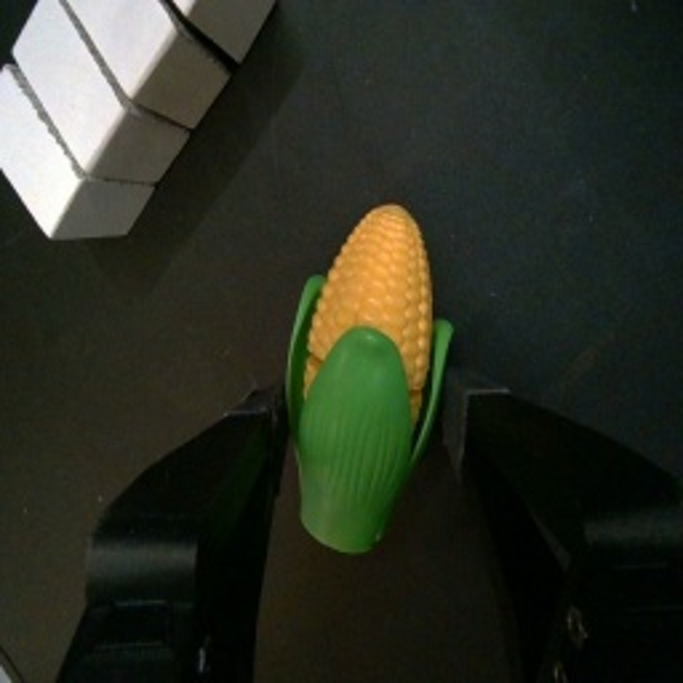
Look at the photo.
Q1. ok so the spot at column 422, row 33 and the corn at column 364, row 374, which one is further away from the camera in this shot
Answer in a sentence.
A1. Seen from the camera, of the spot at column 422, row 33 and the corn at column 364, row 374 the further one is the spot at column 422, row 33.

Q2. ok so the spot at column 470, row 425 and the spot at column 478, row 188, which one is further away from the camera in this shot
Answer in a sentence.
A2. Seen from the camera, of the spot at column 470, row 425 and the spot at column 478, row 188 the further one is the spot at column 478, row 188.

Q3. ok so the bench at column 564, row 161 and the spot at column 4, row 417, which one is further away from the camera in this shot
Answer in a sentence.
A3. Seen from the camera, of the bench at column 564, row 161 and the spot at column 4, row 417 the further one is the spot at column 4, row 417.

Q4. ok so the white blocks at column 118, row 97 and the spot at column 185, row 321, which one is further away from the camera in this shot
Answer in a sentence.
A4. Seen from the camera, of the white blocks at column 118, row 97 and the spot at column 185, row 321 the further one is the spot at column 185, row 321.

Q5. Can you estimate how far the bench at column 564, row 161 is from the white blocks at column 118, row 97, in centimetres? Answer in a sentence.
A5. As the crow flies, the white blocks at column 118, row 97 to the bench at column 564, row 161 is 13.6 cm.

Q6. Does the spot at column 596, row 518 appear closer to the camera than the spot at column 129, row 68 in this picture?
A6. Yes.

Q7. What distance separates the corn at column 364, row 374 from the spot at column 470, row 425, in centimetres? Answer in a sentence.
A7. A string stretched from the corn at column 364, row 374 to the spot at column 470, row 425 would measure 3.2 cm.

